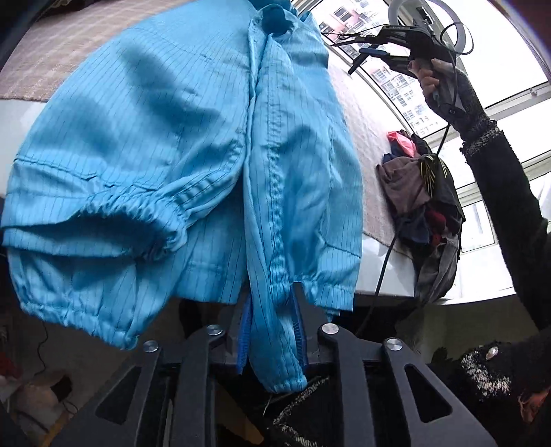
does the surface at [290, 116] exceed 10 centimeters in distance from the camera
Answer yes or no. yes
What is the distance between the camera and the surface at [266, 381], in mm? 112 millimeters
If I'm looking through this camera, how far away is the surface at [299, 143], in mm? 145 millimeters
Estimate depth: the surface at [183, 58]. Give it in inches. 4.5 inches
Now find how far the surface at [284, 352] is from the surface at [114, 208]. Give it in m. 0.117 meters
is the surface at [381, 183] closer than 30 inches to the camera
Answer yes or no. yes
